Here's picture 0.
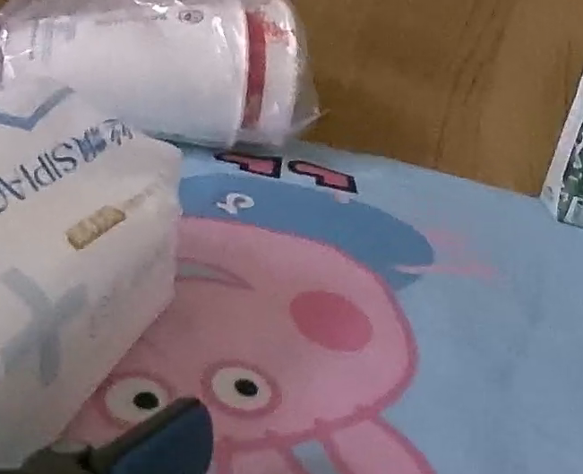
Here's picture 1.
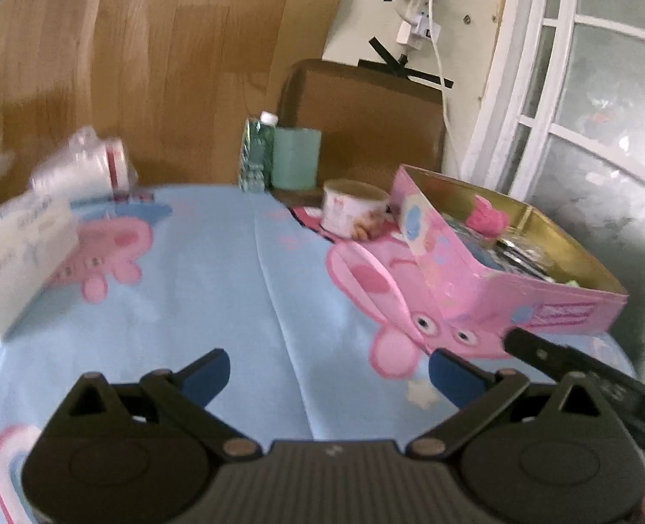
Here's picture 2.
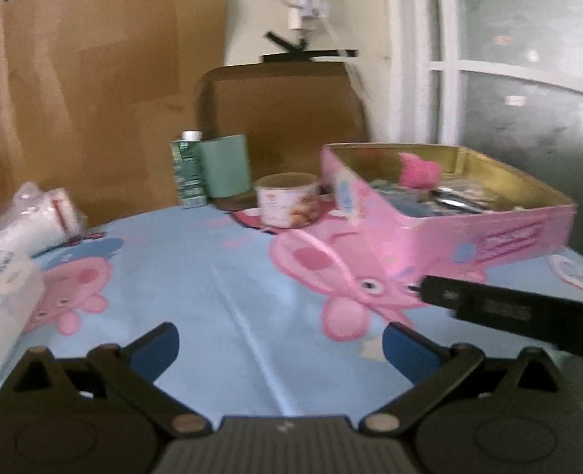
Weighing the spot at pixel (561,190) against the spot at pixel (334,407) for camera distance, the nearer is the spot at pixel (334,407).
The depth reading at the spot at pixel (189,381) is 0.210 m.
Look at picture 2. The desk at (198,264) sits 0.355 m from the camera.
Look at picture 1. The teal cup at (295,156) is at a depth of 0.494 m.
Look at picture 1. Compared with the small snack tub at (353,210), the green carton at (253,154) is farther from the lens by 0.104 m.
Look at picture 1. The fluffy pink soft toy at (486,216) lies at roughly 0.421 m from the camera.
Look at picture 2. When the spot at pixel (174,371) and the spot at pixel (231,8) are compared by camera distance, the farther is the spot at pixel (231,8).
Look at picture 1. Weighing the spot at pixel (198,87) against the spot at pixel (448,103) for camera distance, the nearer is the spot at pixel (198,87).
